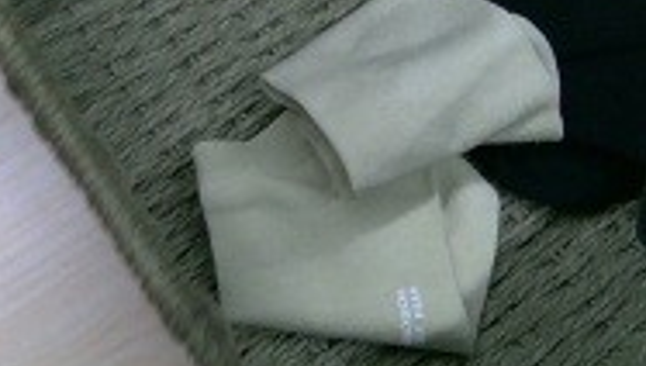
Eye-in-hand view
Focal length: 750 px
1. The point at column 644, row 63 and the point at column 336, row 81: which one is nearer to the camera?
the point at column 336, row 81
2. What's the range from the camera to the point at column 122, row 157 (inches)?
10.4 inches
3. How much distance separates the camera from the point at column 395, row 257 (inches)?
9.9 inches
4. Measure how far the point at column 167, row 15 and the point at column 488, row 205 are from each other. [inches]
5.3 inches
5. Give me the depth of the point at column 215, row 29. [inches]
11.0 inches
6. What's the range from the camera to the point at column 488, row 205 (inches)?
10.5 inches
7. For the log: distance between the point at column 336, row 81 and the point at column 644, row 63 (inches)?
4.6 inches
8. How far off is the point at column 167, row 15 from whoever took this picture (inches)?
11.0 inches
